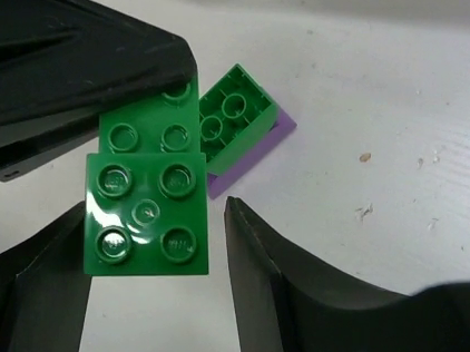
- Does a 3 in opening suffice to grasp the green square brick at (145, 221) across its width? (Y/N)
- Y
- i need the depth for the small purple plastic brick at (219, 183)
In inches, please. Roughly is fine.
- 10 in
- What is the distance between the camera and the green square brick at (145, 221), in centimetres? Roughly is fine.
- 12 cm
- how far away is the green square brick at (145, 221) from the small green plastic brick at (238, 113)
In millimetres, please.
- 115 mm
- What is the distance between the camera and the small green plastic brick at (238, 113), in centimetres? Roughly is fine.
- 22 cm
